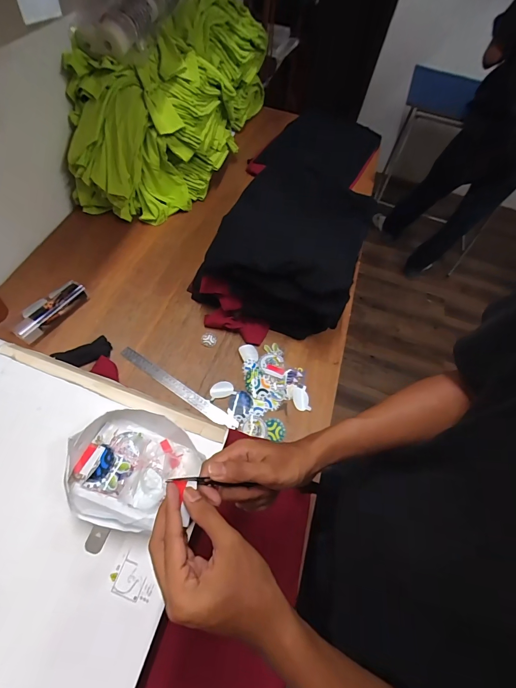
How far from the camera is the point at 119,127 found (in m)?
0.821

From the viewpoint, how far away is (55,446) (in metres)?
0.525

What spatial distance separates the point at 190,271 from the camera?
3.042ft

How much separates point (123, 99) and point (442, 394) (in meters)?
0.984

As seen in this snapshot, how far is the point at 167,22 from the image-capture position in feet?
2.911

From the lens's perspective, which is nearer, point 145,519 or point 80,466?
point 145,519

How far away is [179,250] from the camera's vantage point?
956mm

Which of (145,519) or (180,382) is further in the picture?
(180,382)

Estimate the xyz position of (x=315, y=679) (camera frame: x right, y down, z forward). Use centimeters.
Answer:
(4.3, 25.6, 26.8)

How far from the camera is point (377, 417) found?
16.68 inches

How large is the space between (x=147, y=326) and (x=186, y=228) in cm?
34.7

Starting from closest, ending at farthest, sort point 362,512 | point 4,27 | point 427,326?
point 362,512 < point 4,27 < point 427,326

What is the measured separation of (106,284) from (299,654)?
2.741 feet

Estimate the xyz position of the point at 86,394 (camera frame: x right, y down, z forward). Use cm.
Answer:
(-29.3, 8.5, 55.3)

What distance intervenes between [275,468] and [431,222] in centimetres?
231.1

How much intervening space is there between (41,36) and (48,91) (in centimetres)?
10.8

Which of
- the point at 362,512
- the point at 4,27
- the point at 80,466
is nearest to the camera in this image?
the point at 362,512

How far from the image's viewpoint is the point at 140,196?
3.181 feet

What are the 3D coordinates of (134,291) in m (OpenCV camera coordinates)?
(-0.331, -0.140, 0.860)

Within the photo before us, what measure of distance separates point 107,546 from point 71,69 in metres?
1.051

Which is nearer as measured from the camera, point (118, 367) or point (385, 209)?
point (118, 367)

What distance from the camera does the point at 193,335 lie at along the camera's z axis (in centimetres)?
84.1

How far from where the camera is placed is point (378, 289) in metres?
2.071
